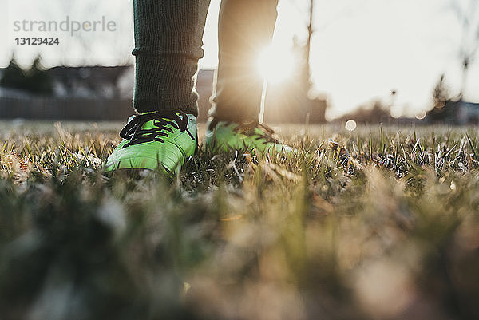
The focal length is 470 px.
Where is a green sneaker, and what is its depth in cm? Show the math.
Location: (156, 142)
Endpoints: (106, 161), (196, 128)
Apparent span = √((196 - 106)² + (161 - 128)²) = 96 px
Actual span ≈ 13.0 cm
Depth = focal length × actual span / apparent span = 470 × 13.0 / 96 = 63.6 cm
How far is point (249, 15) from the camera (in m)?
0.799
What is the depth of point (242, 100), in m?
0.802
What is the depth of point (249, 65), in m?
0.824
